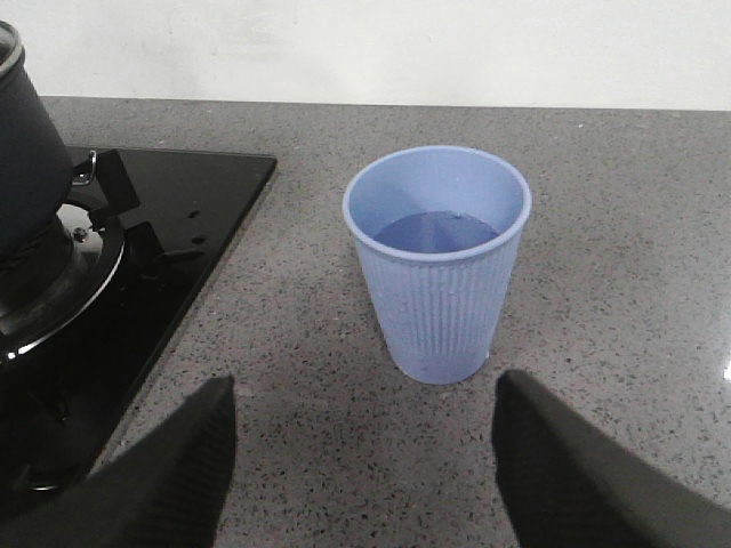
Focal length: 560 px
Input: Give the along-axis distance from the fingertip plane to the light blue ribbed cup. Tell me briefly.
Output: Close to 4.6 inches.
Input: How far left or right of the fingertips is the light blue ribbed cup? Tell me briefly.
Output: Roughly 1.2 inches to the right.
